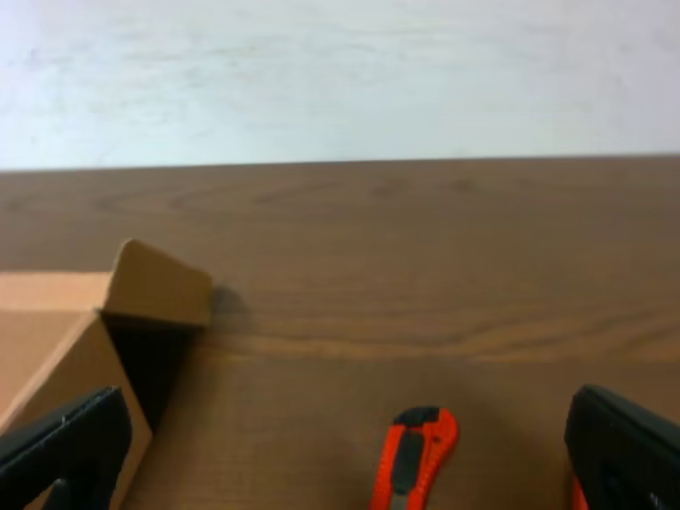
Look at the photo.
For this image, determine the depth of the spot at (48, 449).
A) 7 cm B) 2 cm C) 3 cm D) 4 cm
A
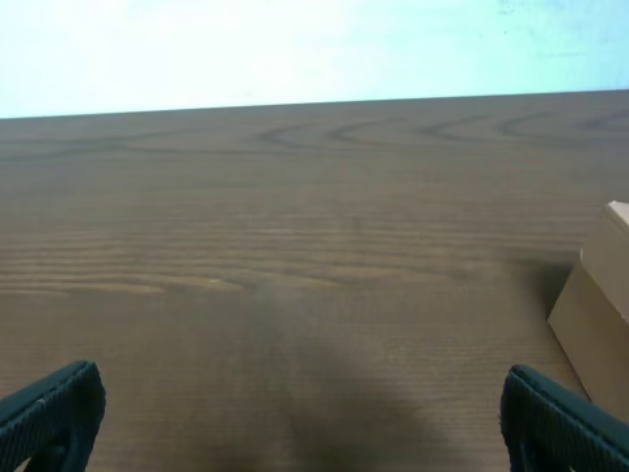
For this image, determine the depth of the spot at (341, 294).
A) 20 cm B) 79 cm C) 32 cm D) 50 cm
C
